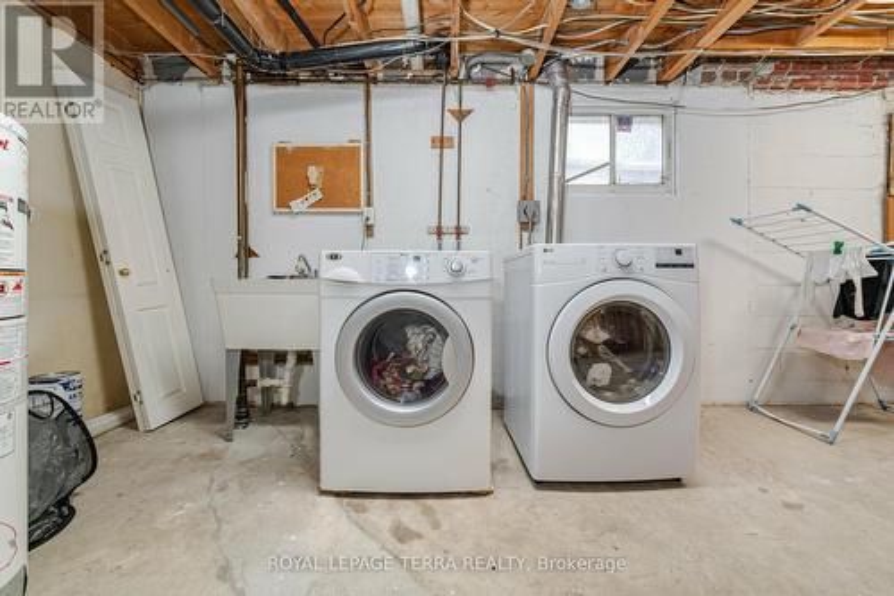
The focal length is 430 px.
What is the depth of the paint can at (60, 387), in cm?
179.0
